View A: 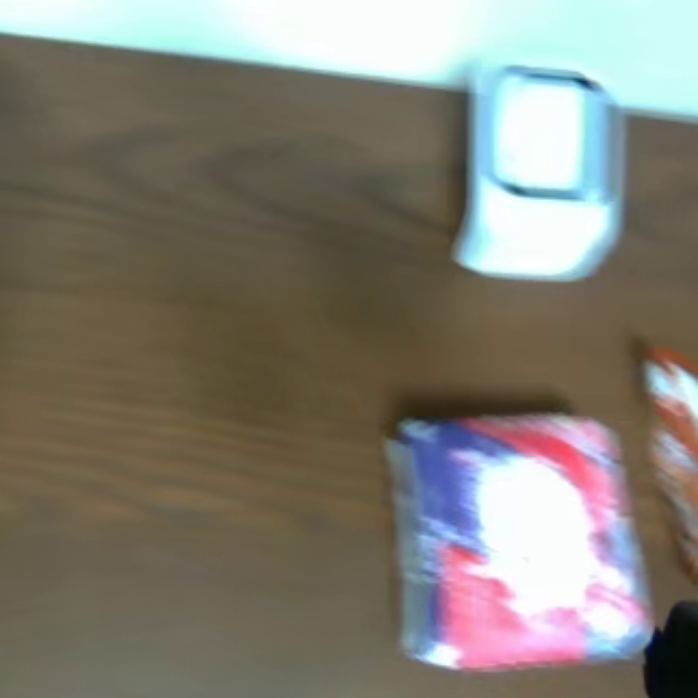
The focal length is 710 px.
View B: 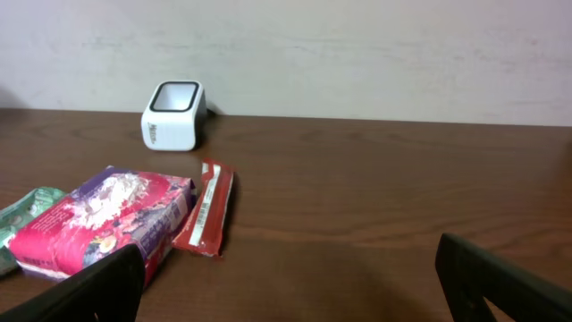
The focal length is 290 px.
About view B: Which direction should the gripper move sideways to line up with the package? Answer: Left
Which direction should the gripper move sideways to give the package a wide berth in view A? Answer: Left
